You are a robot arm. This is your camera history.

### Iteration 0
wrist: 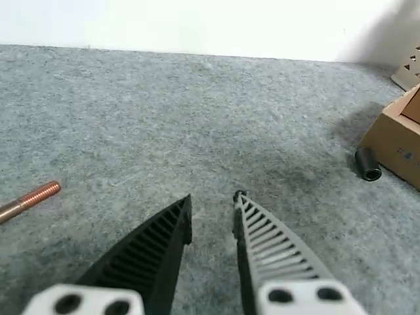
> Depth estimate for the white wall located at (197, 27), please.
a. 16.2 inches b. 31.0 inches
a
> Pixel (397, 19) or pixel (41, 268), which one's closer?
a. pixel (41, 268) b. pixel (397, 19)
a
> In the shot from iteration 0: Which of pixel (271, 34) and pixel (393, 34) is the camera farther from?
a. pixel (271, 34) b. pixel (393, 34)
b

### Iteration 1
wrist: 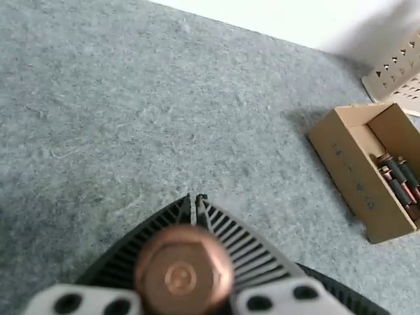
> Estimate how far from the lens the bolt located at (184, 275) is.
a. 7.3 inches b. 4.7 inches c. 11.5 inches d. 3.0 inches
d
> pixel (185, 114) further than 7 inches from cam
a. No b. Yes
b
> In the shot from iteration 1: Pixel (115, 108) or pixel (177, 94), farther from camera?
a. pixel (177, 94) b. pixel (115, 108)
a
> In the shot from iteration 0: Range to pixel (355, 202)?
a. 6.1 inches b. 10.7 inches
b
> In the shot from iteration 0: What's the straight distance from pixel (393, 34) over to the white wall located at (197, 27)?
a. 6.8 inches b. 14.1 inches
b
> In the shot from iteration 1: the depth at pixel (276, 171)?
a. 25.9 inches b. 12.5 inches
b
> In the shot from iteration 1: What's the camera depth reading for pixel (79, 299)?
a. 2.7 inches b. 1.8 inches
a
